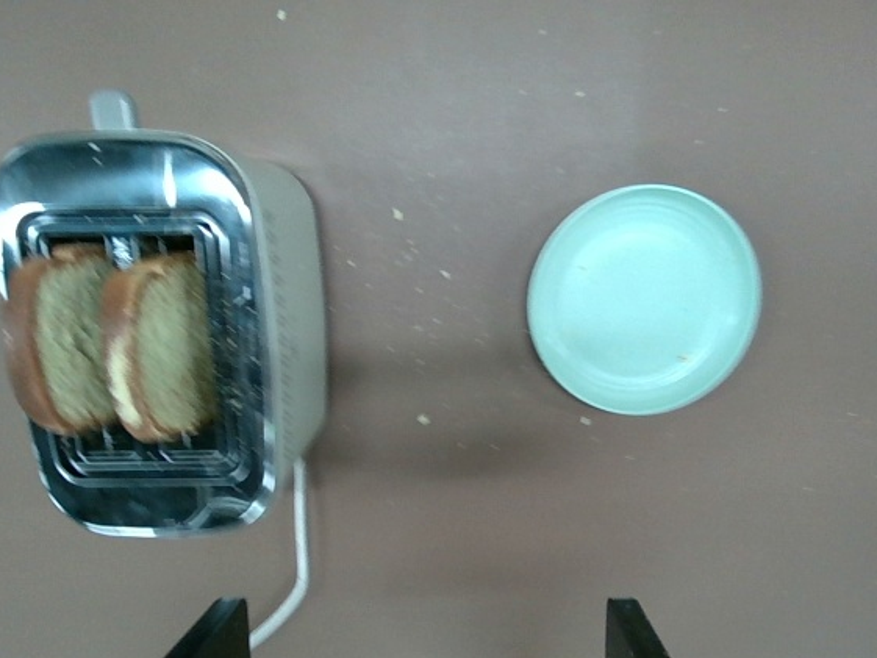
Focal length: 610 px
<question>Would you disagree or agree that, from the camera's view, the toaster is not on the gripper's left? Return JSON.</question>
<answer>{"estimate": "disagree"}</answer>
<question>Which image half, left or right, should the arm drop a lid in so it is on the other side from the toaster? Return JSON.</question>
<answer>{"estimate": "right"}</answer>
